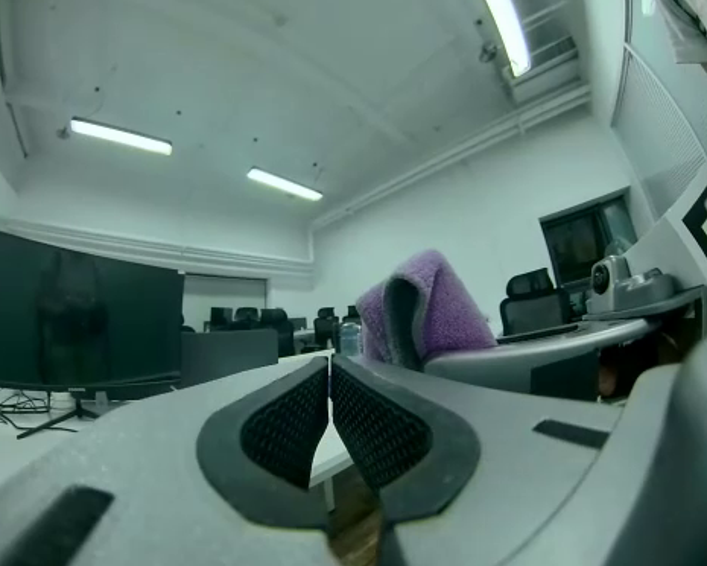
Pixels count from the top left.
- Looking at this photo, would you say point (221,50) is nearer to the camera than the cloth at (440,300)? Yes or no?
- No.
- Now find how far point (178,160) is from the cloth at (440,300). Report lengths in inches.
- Approx. 155.8 in.
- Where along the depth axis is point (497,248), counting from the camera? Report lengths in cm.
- Approx. 260.4 cm.
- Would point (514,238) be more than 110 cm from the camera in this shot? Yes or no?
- Yes.
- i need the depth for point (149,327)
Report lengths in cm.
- Approx. 53.1 cm.
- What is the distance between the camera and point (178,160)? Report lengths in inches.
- Approx. 98.8 in.
